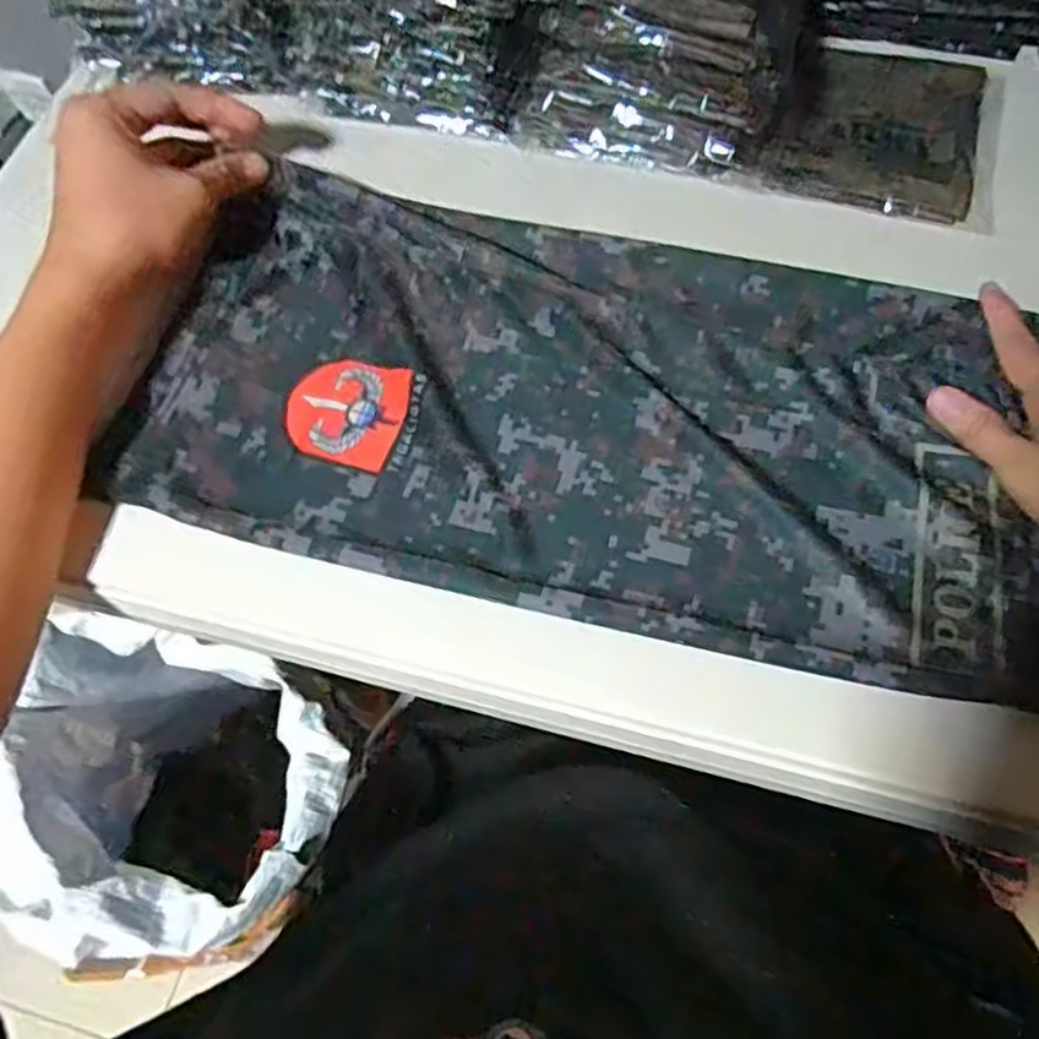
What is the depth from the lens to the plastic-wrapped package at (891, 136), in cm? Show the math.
Opposite edges: (754, 165), (989, 194)
Real size parallel to the image plane ≈ 14.2 cm
Size in the image = sqrt((989 - 754)^2 + (194 - 165)^2) = 237 px
Focal length ≈ 790 px
Distance from the camera = focal length * real size / size in the image = 790 * 14.2 / 237 = 47.3 cm
